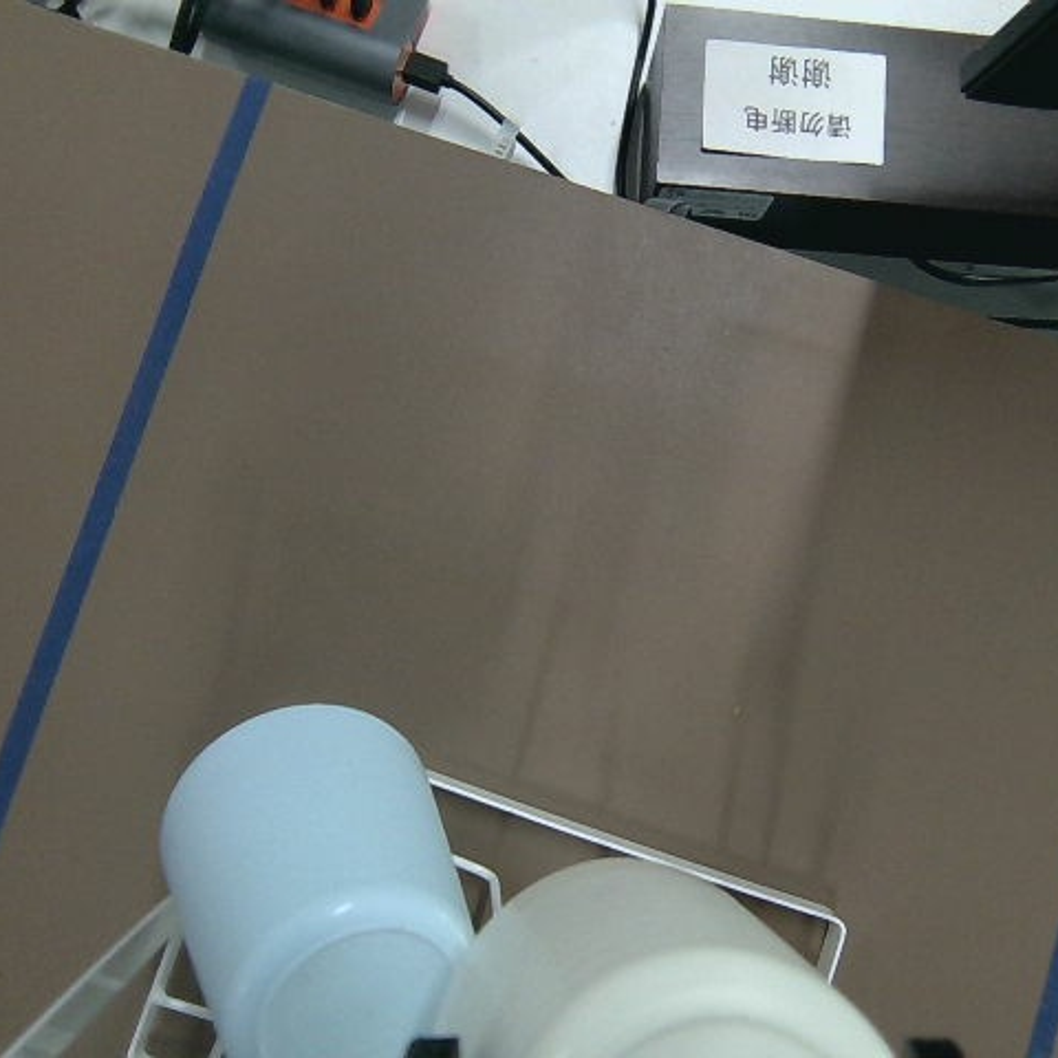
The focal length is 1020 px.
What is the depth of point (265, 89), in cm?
38.8
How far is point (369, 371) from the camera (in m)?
0.385
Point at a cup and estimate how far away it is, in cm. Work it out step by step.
Position in the image: (305, 847)
Edge pixels: (184, 930), (448, 850)
Size in pixels = √((448 - 184)² + (930 - 850)²) = 276 px
Real size ≈ 6.4 cm
Distance from the camera = focal length × real size / size in pixels = 1020 × 6.4 / 276 = 23.7 cm
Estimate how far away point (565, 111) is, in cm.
50.0
